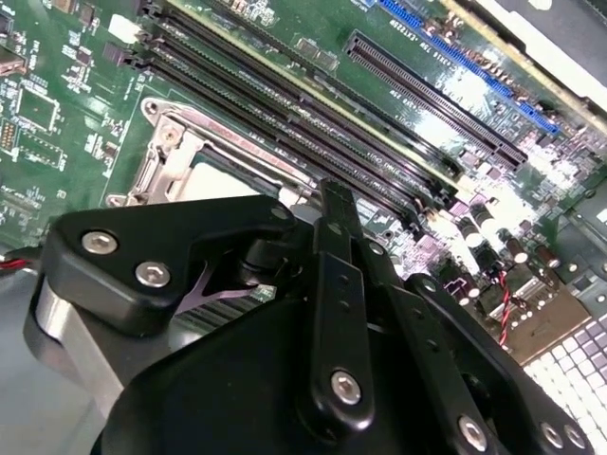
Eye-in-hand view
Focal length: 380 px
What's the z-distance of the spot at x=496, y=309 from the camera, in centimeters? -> Roughly 19.3cm from the viewpoint.
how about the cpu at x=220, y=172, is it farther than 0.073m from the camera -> yes
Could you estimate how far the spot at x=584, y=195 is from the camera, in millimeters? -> Roughly 173mm from the viewpoint.
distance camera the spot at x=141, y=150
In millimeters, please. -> I'd say 174mm.
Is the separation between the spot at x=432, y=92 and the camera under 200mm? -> yes
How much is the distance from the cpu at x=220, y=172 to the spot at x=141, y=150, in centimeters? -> Around 4.0cm, point to point.
